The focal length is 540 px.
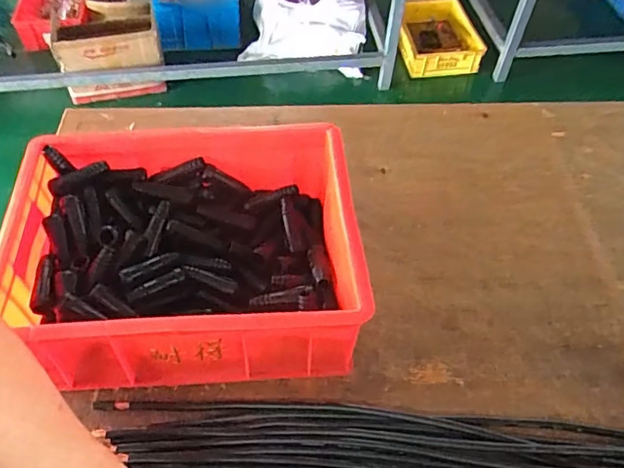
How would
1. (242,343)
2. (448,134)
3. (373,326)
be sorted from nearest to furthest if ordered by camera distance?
1. (242,343)
2. (373,326)
3. (448,134)

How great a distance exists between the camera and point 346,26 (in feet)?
7.596

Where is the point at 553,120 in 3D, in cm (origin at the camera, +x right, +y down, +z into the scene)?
(40.4, -19.0, 94.9)

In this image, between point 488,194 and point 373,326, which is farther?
point 488,194

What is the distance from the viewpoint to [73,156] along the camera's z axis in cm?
69.1

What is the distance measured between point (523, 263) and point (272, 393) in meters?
0.395

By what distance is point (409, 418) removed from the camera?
613mm

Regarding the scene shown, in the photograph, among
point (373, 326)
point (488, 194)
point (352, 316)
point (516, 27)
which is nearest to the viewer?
point (352, 316)

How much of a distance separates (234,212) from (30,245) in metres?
0.256

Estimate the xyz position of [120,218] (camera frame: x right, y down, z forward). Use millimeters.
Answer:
(-252, -20, 691)

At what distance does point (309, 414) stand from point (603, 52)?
2104 millimetres

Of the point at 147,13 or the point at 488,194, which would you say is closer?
the point at 488,194

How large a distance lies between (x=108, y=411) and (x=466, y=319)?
45.6 centimetres

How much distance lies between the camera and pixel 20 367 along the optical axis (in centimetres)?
35.6

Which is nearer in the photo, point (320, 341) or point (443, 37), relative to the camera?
point (320, 341)

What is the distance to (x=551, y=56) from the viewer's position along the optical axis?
7.116ft

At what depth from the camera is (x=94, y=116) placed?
92.3 cm

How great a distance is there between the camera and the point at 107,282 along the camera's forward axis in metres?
0.622

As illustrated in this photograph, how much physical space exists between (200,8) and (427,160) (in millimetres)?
1873

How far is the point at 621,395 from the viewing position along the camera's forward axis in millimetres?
648

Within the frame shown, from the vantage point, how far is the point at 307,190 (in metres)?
0.750

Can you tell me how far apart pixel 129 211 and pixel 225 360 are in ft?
0.792

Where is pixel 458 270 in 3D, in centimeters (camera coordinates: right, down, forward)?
(20.1, 5.1, 76.0)
